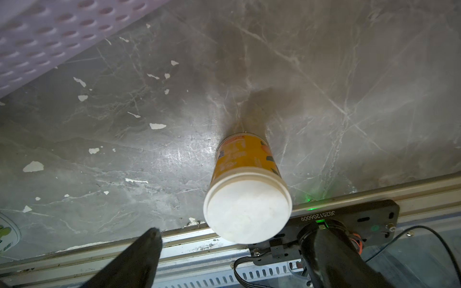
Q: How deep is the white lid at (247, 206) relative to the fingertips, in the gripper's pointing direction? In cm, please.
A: It's 2.5 centimetres.
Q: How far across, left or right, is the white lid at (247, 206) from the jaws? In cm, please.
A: It's 0.9 centimetres right.
